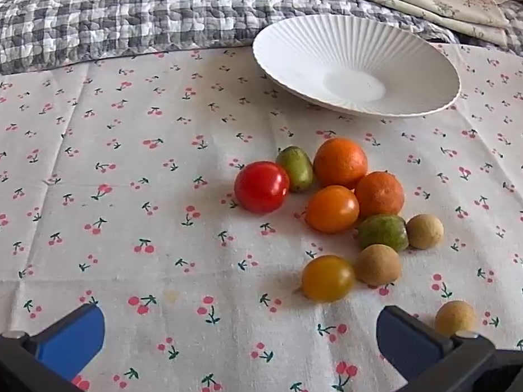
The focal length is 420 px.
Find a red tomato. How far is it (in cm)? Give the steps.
Pixel: (263, 183)
Edge pixels: (250, 210), (272, 161)
Size in pixels = √((272 - 250)² + (210 - 161)²) = 54 px
True size ≈ 3.8 cm
Distance from the camera = focal length · true size / size in pixels = 420 · 3.8 / 54 = 29.6 cm
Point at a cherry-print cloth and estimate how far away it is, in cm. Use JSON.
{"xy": [54, 191], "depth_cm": 32.1}
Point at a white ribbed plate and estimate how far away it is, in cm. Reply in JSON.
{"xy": [347, 64], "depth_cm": 44.4}
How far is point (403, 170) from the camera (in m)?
0.339
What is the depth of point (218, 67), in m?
0.446
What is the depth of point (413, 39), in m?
0.434
